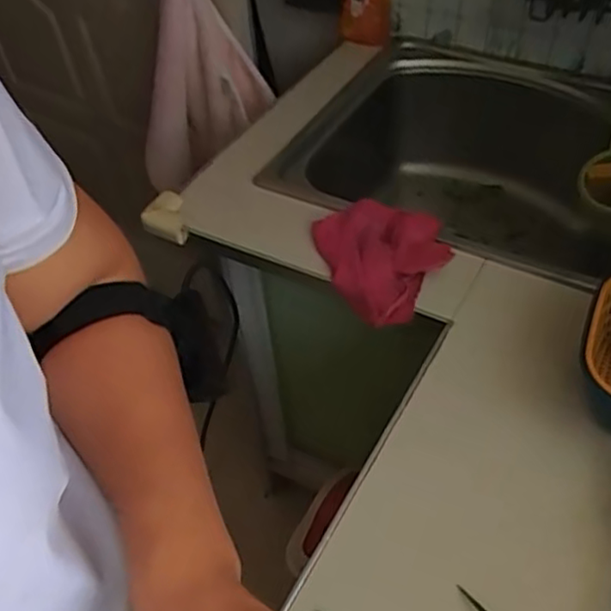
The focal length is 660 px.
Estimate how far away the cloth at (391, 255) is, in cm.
75.7
